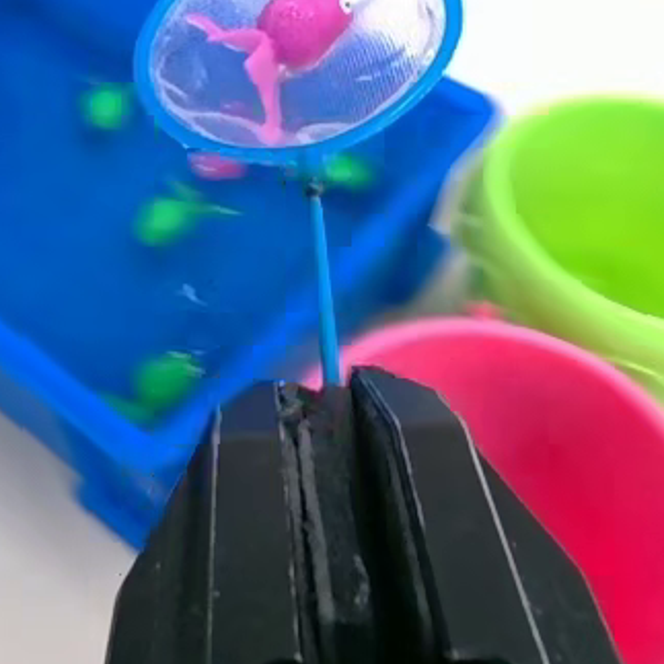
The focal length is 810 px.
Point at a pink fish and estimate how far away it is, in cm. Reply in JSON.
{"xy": [301, 21], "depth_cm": 18.8}
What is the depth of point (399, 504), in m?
0.066
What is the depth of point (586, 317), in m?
0.225
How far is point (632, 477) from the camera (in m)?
0.203
